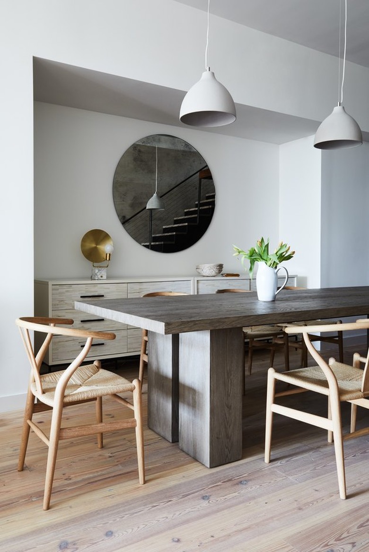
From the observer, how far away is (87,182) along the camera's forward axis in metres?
4.31

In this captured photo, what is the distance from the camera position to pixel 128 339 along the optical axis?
391 cm

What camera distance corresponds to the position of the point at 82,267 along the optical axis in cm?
430

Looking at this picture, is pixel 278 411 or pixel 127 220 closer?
pixel 278 411

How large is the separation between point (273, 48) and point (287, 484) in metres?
3.77

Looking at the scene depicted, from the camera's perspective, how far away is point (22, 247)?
3031mm

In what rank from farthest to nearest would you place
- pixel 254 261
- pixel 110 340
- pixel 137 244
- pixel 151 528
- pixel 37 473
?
1. pixel 137 244
2. pixel 110 340
3. pixel 254 261
4. pixel 37 473
5. pixel 151 528

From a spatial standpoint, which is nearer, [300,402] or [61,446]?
[61,446]

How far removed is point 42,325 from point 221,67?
300 cm

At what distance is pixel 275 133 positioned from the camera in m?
5.09

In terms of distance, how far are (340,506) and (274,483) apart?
0.29 m

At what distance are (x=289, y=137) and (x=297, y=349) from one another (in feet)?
8.01

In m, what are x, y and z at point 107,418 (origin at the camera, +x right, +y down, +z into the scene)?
(-0.48, 0.90, 2.85)

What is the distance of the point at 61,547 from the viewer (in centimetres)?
154

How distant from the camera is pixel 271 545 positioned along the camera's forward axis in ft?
5.12

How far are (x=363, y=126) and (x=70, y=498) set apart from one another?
465 cm

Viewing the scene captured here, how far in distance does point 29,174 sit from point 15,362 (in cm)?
126

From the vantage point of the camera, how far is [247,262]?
5410 millimetres

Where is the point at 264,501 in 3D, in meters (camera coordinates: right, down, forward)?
(0.32, 0.92, 1.84)

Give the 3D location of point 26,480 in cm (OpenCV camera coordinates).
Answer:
(-71, 91, 202)

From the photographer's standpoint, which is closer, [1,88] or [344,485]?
[344,485]

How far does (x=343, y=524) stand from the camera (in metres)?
1.67

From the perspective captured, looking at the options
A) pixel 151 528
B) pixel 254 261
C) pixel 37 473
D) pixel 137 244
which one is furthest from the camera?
pixel 137 244
